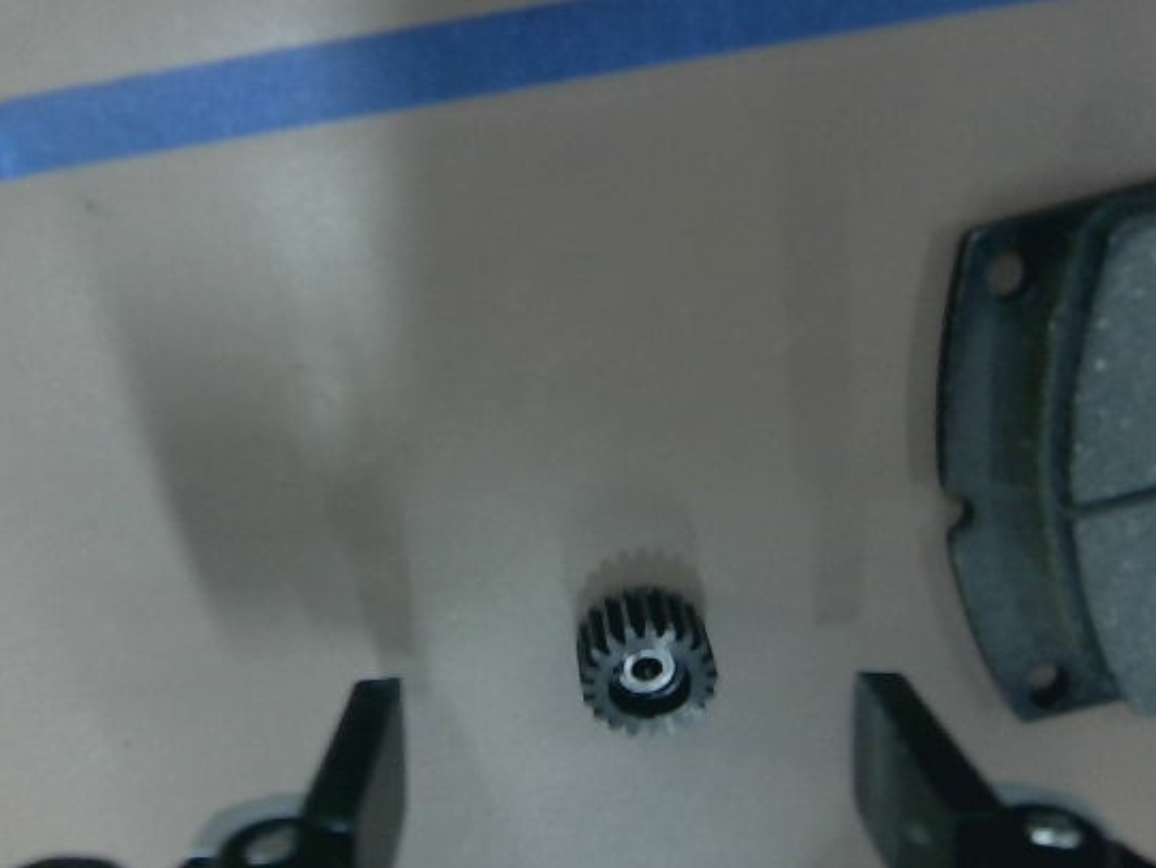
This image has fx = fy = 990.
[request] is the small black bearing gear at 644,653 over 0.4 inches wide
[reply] Yes
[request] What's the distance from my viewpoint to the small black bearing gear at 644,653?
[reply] Its depth is about 15.6 centimetres.
